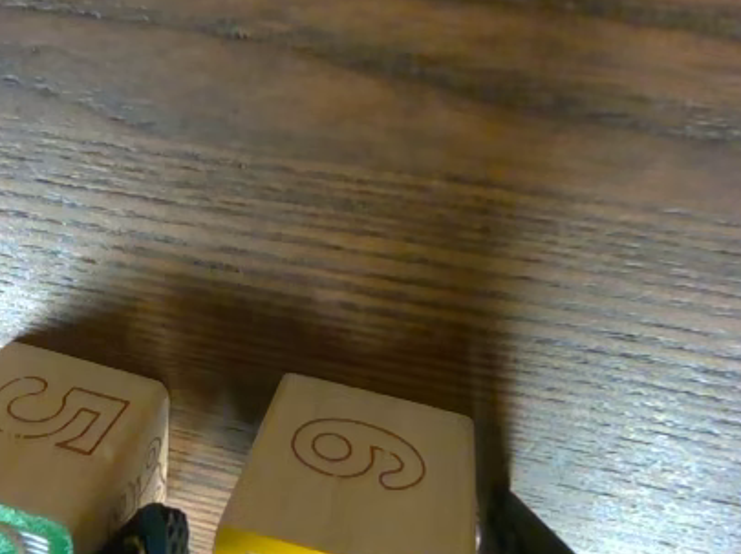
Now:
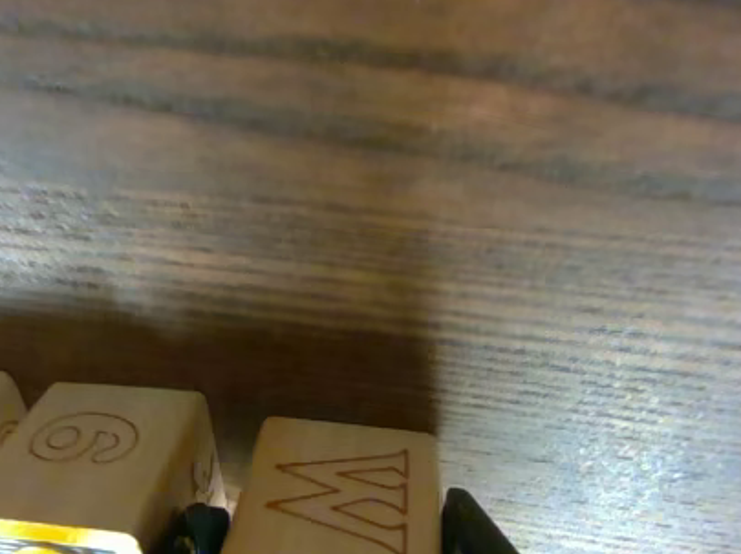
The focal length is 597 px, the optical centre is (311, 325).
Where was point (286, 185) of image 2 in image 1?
[488, 163]
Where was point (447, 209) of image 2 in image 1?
[679, 201]
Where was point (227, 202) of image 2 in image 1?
[414, 179]
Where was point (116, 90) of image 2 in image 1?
[306, 41]
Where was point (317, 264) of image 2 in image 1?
[506, 258]
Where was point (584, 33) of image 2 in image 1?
out of view
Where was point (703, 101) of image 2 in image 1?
out of view
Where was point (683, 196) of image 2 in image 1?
out of view
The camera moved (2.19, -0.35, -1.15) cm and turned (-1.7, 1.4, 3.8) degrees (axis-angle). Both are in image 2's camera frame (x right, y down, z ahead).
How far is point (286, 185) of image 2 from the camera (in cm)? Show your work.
Same point in image 1: (488, 163)
Lens distortion: small
Without the rotation = (488, 163) rotated by (1.7, -1.4, -3.8) degrees = (462, 134)
Parallax in x = 462 - 286 = 176 px
Pixels from centre = 462 - 311 = 151 px
Depth = (focal length · move right - pixels from centre · move ahead) / parallax = (597 · 2.19 - 151 · (-1.15)) / 176 = (1307.43 - (-173.65)) / 176 = 1481.08 / 176 = 8.4 cm
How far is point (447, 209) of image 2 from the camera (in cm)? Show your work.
Same point in image 1: (679, 201)
Lens distortion: small
Without the rotation = (679, 201) rotated by (1.7, -1.4, -3.8) degrees = (652, 161)
Parallax in x = 652 - 447 = 205 px
Pixels from centre = 652 - 311 = 341 px
Depth = (focal length · move right - pixels from centre · move ahead) / parallax = (597 · 2.19 - 341 · (-1.15)) / 205 = (1307.43 - (-392.15)) / 205 = 1699.58 / 205 = 8.3 cm
